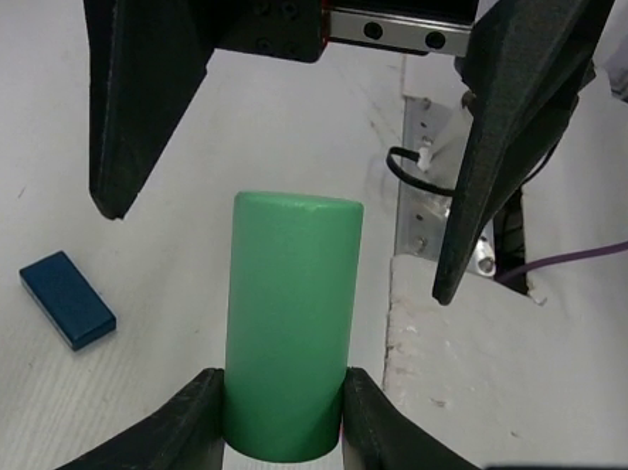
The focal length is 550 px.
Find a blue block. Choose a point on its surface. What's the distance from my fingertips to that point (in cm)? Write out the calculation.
Where the fingertips would meet: at (277, 409), depth ~ 14.8 cm
Blue block: at (58, 286), depth ~ 33.5 cm
Forward = object depth - fingertip depth = 33.5 - 14.8 = 18.7 cm
Right of the fingertips ~ -14.3 cm
Down from the fingertips ~ -4.4 cm
Straight-line distance = sqrt(forward**2 + right**2 + down**2) = sqrt(18.7**2 + (-14.3)**2 + (-4.4)**2) = 23.9 cm
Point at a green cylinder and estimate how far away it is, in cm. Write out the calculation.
Position in the image: (294, 258)
Edges: (272, 460), (300, 195)
Apparent size = sqrt((300 - 272)**2 + (460 - 195)**2) = 266 px
Actual size ~ 6.2 cm
Depth = focal length * actual size / apparent size = 550 * 6.2 / 266 = 12.8 cm
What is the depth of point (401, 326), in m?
0.408
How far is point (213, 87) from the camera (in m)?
0.481
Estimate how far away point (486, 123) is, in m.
0.123
